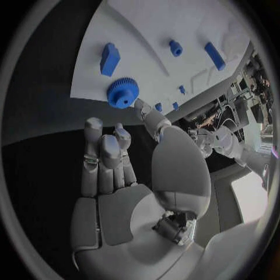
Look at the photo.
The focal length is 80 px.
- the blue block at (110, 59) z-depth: 2 inches
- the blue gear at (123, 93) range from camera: 5 inches
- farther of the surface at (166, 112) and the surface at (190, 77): the surface at (166, 112)
